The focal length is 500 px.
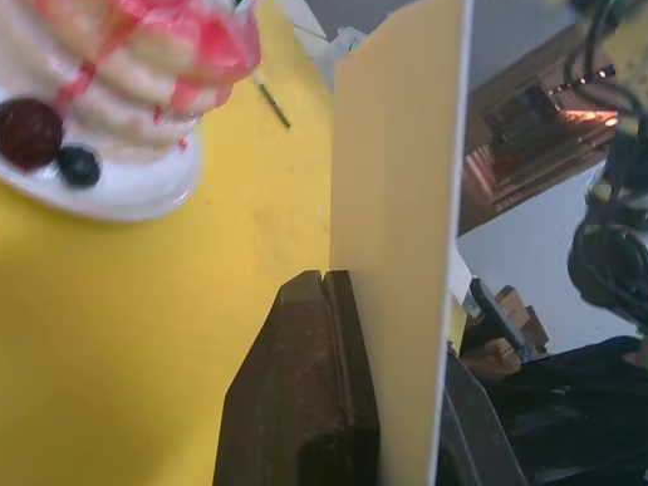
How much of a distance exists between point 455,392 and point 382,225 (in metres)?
0.024

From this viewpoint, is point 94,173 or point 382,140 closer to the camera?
point 382,140

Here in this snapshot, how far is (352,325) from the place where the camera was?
68 millimetres

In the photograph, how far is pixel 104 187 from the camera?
0.147 metres

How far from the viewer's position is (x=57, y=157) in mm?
134

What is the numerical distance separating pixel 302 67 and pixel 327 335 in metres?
0.399

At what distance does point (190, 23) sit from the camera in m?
0.131

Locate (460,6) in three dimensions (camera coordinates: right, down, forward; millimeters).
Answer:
(14, -25, 52)

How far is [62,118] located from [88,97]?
0.011 metres

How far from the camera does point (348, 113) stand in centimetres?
8.9

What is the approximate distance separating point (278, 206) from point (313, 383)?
8.25 inches

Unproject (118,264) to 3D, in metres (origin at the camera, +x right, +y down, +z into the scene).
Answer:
(-0.067, 0.007, 0.157)

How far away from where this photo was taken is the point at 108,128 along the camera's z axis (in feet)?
0.468

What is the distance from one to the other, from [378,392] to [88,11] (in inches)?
4.62

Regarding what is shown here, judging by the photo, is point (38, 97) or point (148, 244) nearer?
point (38, 97)

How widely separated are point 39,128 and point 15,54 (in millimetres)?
22

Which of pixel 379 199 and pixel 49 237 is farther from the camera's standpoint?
pixel 49 237

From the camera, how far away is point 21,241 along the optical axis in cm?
13.3

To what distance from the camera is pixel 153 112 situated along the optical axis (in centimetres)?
14.8

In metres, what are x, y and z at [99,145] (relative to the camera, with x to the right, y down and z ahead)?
(-0.068, -0.030, 0.146)

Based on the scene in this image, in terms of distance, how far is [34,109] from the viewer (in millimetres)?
124

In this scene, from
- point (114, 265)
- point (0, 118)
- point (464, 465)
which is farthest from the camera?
point (114, 265)

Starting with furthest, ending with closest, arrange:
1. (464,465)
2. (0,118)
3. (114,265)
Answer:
1. (114,265)
2. (0,118)
3. (464,465)
